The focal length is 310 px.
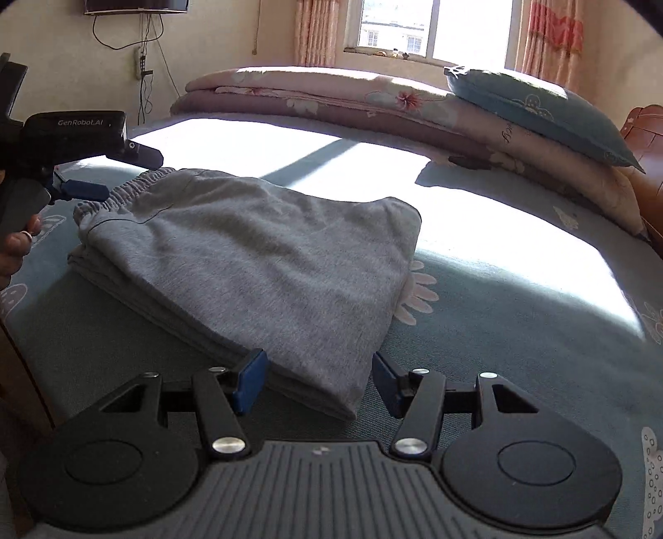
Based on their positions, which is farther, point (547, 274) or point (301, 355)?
point (547, 274)

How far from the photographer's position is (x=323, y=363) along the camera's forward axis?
0.629ft

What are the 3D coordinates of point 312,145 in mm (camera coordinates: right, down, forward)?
(-20, -328, 678)

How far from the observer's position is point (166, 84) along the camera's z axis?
148.2 cm

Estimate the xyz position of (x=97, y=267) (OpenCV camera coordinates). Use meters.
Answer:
(-0.217, -0.017, 0.243)

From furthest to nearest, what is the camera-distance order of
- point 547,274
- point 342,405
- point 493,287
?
point 547,274, point 493,287, point 342,405

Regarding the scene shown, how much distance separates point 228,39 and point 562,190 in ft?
7.807

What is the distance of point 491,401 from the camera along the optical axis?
0.230ft

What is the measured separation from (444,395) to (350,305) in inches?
6.10

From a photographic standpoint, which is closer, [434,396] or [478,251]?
[434,396]

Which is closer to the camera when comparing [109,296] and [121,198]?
[109,296]

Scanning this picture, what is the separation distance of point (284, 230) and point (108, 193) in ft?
0.717

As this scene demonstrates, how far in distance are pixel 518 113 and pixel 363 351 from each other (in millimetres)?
943

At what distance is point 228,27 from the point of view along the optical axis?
5.424 ft

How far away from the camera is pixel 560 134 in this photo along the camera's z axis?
0.655 m

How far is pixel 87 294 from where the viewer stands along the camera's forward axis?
247 mm

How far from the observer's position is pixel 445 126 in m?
0.835

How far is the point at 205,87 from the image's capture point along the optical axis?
1.140 m

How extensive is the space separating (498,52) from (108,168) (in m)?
2.774

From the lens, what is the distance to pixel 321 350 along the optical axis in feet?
0.652

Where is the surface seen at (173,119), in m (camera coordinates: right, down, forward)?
(-0.602, -0.672, 1.018)

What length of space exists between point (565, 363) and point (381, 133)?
0.906 m

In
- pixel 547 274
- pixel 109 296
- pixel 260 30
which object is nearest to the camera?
pixel 109 296
